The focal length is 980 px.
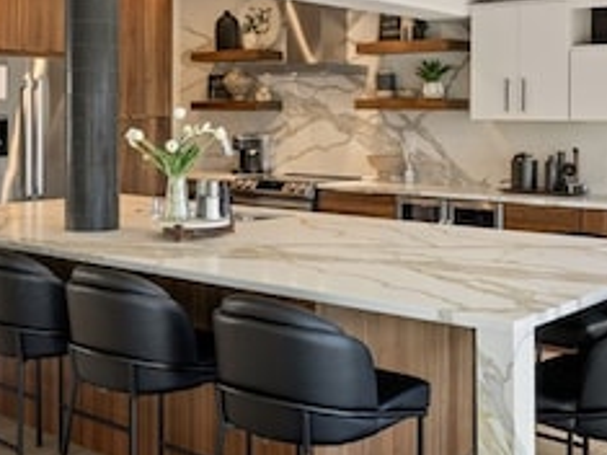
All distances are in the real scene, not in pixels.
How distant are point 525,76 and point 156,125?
2915mm

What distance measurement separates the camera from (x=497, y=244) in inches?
144

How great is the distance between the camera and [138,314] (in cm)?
289

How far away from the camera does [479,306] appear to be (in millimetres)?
2563

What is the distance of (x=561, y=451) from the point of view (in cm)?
418

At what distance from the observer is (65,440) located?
3.31 m

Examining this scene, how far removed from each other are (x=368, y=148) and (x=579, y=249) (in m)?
3.74

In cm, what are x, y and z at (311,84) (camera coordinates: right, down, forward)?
(6, -111, 747)

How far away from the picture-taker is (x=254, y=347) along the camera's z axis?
256 centimetres

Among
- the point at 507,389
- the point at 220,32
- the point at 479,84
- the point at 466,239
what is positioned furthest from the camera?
the point at 220,32

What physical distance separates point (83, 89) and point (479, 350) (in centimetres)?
245

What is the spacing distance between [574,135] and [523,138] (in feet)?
1.16

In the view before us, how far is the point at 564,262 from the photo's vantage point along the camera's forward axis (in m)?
3.28

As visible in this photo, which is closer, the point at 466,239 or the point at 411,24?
the point at 466,239

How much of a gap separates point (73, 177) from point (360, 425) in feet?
6.95

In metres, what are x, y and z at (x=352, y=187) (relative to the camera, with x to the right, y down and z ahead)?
(0.33, -0.28, 6.61)

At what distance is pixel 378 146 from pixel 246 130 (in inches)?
51.9

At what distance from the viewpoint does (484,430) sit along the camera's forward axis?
2490 millimetres

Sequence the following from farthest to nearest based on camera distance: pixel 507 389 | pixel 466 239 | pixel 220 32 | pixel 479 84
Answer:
pixel 220 32 → pixel 479 84 → pixel 466 239 → pixel 507 389

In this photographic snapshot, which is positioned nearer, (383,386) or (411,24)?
(383,386)

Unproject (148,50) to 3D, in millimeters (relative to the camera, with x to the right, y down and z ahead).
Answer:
(-1189, -1362, 7415)

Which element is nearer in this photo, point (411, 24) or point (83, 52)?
point (83, 52)

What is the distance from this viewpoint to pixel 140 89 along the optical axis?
7383 mm
